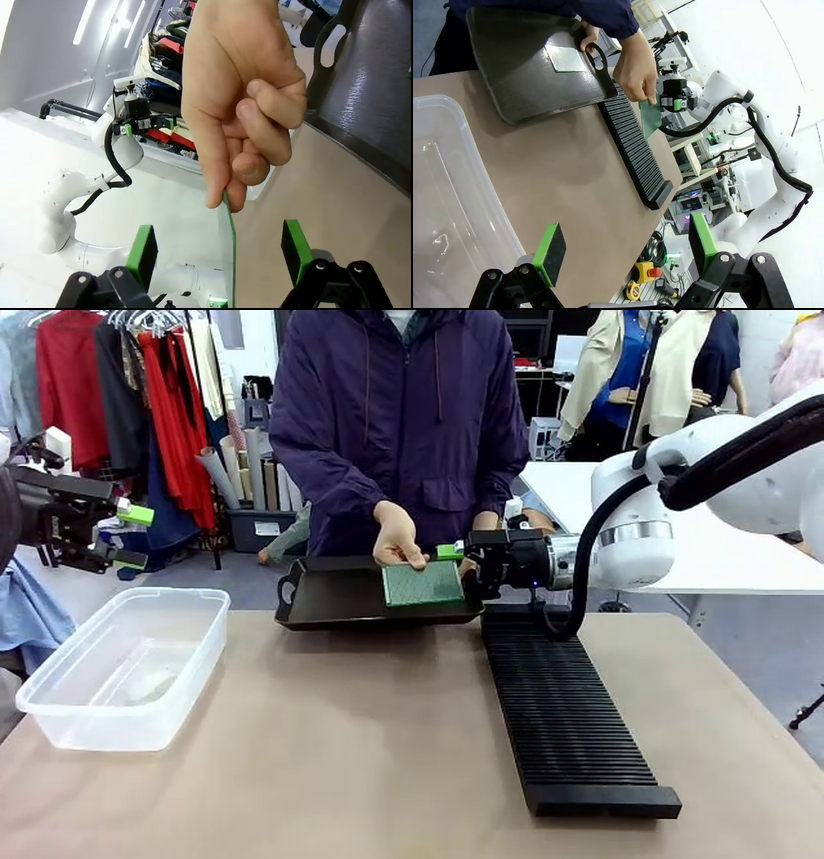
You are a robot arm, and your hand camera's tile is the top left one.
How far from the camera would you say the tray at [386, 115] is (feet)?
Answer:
Approximately 0.8 ft.
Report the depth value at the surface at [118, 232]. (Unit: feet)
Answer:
I'd say 6.4 ft.
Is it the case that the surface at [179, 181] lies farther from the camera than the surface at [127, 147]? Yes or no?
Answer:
yes
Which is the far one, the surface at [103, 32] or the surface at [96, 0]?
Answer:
The surface at [103, 32] is the farther one.
